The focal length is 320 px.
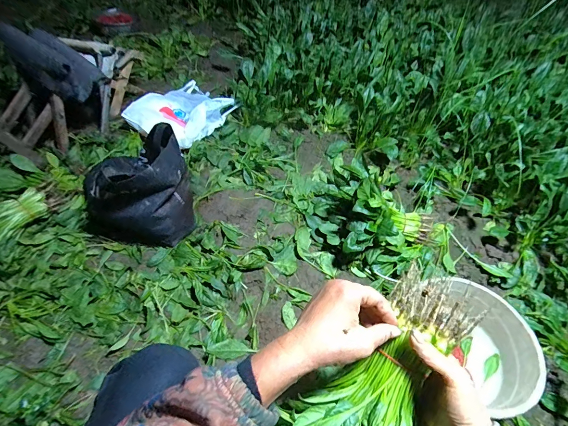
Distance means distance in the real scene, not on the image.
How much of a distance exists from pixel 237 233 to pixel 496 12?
1608 millimetres

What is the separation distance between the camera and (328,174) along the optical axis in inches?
41.35

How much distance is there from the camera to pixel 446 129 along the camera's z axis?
3.724ft

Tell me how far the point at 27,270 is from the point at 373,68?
1.30 m

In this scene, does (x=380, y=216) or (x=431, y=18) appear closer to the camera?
(x=380, y=216)

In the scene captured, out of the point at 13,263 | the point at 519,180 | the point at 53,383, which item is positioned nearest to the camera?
the point at 53,383

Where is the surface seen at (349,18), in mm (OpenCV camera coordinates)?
(290, -862, 1445)

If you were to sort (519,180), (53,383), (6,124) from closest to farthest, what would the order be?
1. (53,383)
2. (519,180)
3. (6,124)

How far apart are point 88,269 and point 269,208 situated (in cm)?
51.6

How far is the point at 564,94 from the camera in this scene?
3.446 feet

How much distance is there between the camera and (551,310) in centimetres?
79.8

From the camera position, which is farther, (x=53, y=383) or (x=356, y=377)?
(x=53, y=383)

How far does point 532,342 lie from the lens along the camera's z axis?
0.67 metres

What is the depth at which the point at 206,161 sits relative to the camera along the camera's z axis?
1.07 meters

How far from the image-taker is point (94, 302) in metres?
0.77

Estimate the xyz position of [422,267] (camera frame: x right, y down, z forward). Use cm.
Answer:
(36.8, 14.4, 85.1)

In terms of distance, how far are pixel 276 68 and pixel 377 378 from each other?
3.468 feet

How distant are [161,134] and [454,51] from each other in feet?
3.88

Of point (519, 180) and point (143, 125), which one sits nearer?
point (519, 180)

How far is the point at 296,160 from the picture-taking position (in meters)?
1.11

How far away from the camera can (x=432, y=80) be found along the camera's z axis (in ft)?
3.89

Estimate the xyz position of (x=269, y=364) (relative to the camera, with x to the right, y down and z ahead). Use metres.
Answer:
(-0.014, 0.142, 0.298)

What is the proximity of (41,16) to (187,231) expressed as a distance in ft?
5.31
